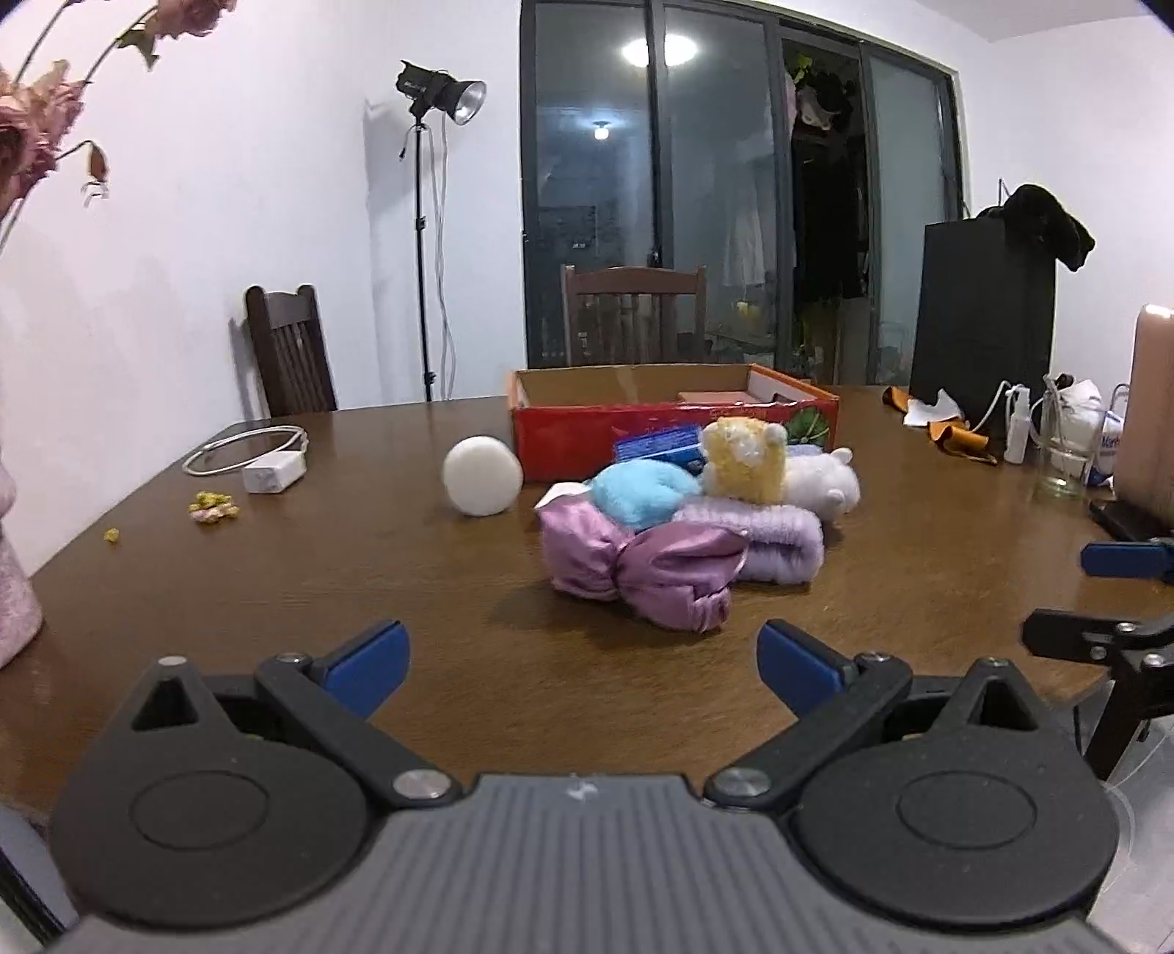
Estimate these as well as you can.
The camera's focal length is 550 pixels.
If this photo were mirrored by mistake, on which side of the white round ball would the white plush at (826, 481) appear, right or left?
left
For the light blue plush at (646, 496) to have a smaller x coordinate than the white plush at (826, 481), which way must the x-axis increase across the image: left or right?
right
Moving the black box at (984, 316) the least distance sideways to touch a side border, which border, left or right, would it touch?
right
